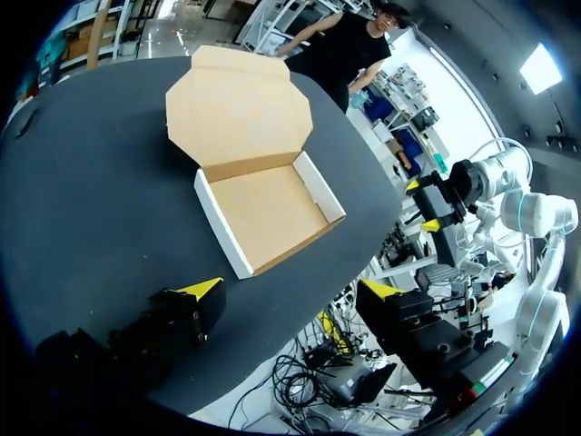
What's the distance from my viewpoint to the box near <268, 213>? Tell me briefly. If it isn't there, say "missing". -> 11.1 in or so.
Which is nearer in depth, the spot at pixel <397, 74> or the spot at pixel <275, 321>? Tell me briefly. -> The spot at pixel <275, 321> is nearer the lens.
